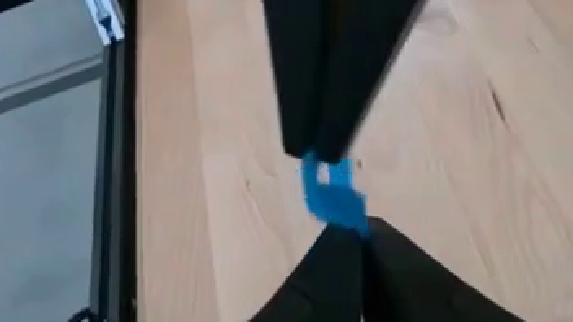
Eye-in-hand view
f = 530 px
So how far away from us is pixel (380, 200) in this picture?
(a) 591 mm (b) 1188 mm (c) 294 mm
c

Give me the range from the camera to pixel (98, 272).
(a) 324 mm (b) 86 mm (c) 167 mm (d) 630 mm
a

how far away is pixel (572, 231) from pixel (365, 186)
(a) 53 mm (b) 109 mm
b

Which is more close to camera, pixel (67, 243) or pixel (122, 67)?
(a) pixel (67, 243) (b) pixel (122, 67)
b

What's the distance between pixel (78, 7) and pixel (98, 272)?
(a) 1965 mm (b) 905 mm
a

Ranking pixel (572, 231) and pixel (365, 186) by distance from the camera, which comes out farther?
(a) pixel (572, 231) (b) pixel (365, 186)
b

Please report the distance between the lens and pixel (78, 7).
(a) 2048 mm (b) 1192 mm
a

